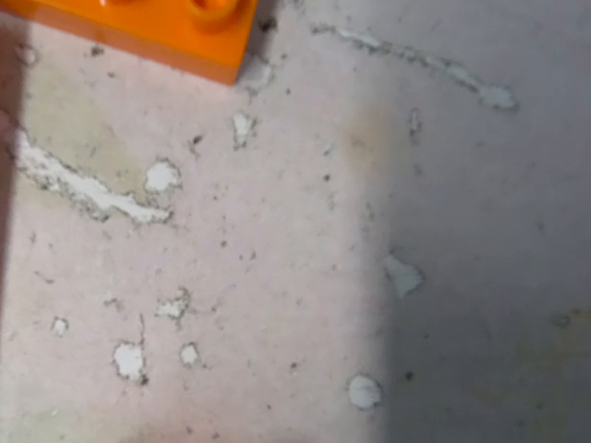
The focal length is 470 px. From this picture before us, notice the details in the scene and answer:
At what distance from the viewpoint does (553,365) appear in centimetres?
10.8

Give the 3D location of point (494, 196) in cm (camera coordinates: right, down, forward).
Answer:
(3.8, -0.3, 10.7)

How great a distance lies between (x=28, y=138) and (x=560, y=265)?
0.355ft

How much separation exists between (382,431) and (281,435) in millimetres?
21

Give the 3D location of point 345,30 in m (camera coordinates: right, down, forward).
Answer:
(0.008, -0.033, 0.102)

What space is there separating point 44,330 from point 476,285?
0.087 m

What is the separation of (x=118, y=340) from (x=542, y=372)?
8.7 centimetres

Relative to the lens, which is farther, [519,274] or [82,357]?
[519,274]

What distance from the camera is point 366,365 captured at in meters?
0.098

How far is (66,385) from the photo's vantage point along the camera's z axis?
0.082m

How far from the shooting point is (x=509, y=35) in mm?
110

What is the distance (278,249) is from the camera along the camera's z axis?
9.5 centimetres

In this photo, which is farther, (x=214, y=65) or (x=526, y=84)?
(x=526, y=84)

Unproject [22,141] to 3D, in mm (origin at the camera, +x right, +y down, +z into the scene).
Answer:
(-52, -15, 84)

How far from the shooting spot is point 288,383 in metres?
0.093

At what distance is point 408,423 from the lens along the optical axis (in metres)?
0.099

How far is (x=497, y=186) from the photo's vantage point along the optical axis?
10.7cm

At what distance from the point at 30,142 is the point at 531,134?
9.8cm

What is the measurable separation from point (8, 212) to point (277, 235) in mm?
53

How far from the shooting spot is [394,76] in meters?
0.103
